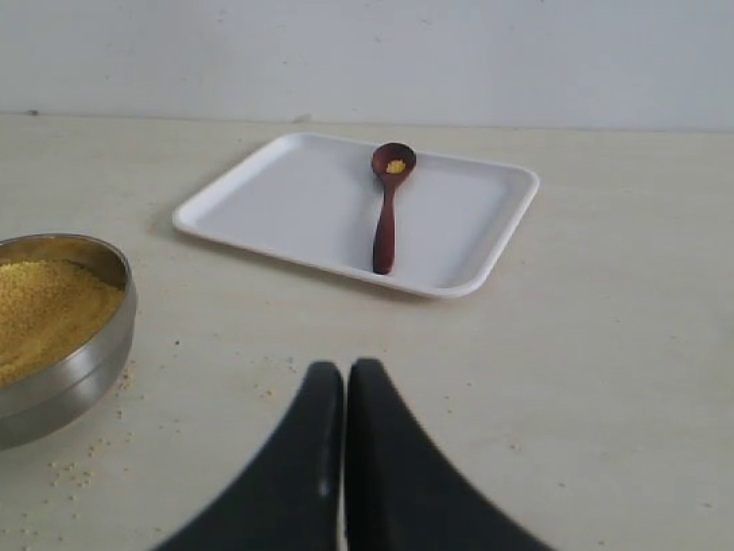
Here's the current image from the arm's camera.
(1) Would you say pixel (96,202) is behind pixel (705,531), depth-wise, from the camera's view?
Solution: yes
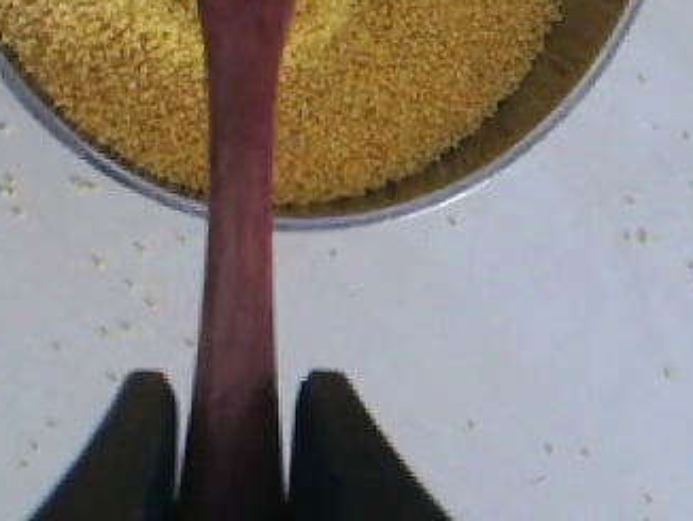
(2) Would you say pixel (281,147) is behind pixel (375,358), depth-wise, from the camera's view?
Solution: no
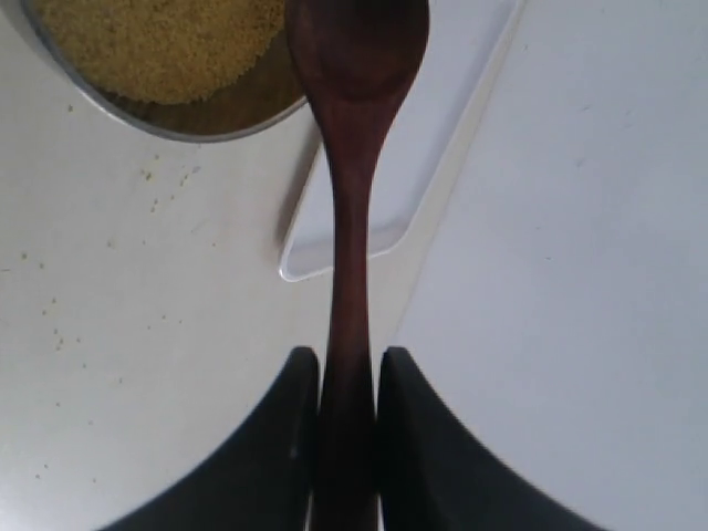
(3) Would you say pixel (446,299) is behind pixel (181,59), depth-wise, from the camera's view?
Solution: yes
